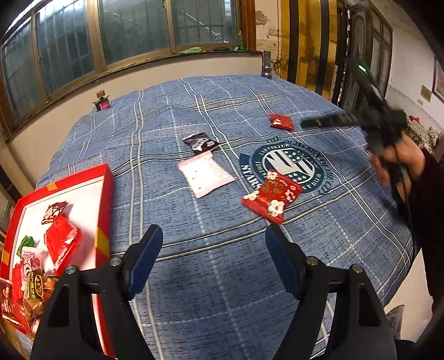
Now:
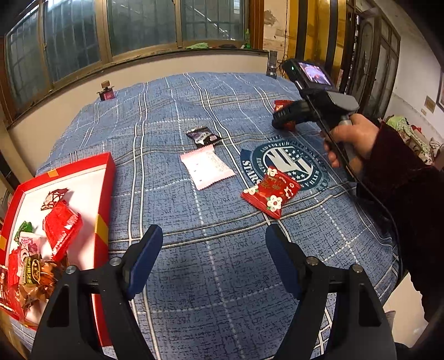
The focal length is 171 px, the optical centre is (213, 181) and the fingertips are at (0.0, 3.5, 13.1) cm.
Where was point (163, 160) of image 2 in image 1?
[160, 169]
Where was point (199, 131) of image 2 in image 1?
[196, 137]
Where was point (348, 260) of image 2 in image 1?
[354, 261]
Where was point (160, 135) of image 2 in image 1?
[157, 143]
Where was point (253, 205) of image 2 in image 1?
[254, 211]
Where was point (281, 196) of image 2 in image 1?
[283, 200]
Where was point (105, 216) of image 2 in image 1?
[104, 229]
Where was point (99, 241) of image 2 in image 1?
[100, 255]
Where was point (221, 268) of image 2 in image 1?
[225, 276]
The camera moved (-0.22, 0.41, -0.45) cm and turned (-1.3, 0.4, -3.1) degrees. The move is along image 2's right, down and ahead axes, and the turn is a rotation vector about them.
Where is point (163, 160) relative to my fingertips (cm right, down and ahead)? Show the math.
In image 1: (160, 169)
Lens distortion: small
Without the rotation = (160, 169) rotated by (1.3, -0.4, 3.1) degrees = (159, 162)
Disparity in x = 159 - 163 = -4 px, too small to triangulate
Estimated depth ≈ 24.9 cm
Right of the camera ≈ -7.7 cm
Down from the camera ≈ -3.1 cm
Offset = (right, down, depth) - fingertips = (-7.7, -3.1, 24.9) - (0.0, 3.5, 13.1) = (-7.7, -6.6, 11.8) cm
Between the fingers? no
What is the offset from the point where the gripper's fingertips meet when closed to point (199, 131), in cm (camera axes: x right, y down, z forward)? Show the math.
In image 1: (196, 137)
Lens distortion: small
Without the rotation = (196, 137) rotated by (1.3, -0.4, 3.1) degrees = (197, 132)
Disparity in x = 197 - 199 = -2 px, too small to triangulate
Estimated depth ≈ 30.2 cm
Right of the camera ≈ -2.7 cm
Down from the camera ≈ -9.1 cm
Offset = (right, down, depth) - fingertips = (-2.7, -9.1, 30.2) - (0.0, 3.5, 13.1) = (-2.7, -12.6, 17.1) cm
Between the fingers? no
